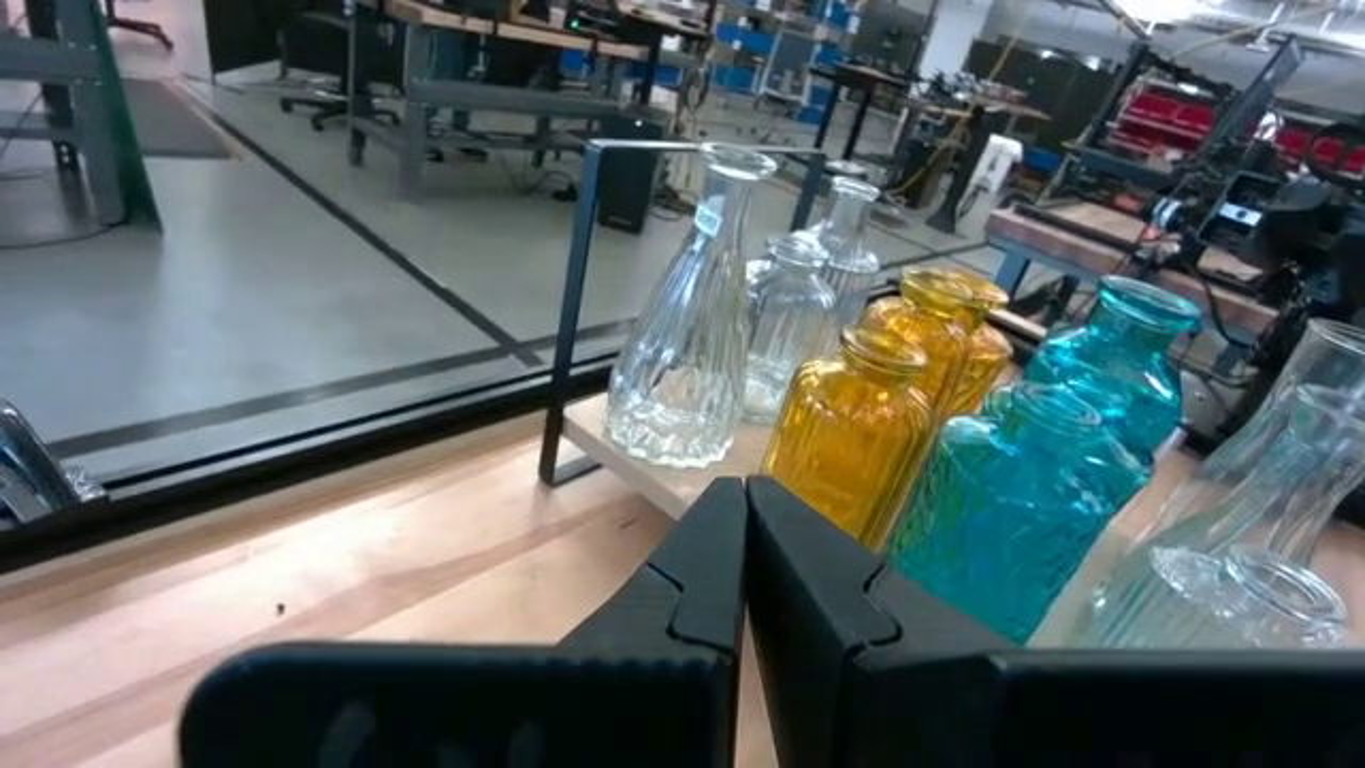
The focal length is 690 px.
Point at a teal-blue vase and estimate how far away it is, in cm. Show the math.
Position in the image: (1031, 476)
Edge pixels: (938, 445), (1084, 555)
Size in pixels = sqrt((1084 - 938)^2 + (555 - 445)^2) = 183 px
Physical size: about 6.1 cm
Depth = focal length * physical size / size in pixels = 690 * 6.1 / 183 = 23.0 cm
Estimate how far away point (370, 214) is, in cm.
297.9
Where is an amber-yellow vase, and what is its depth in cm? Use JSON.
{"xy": [856, 423], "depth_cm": 26.9}
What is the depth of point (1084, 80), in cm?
405.6
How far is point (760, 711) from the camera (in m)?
0.28
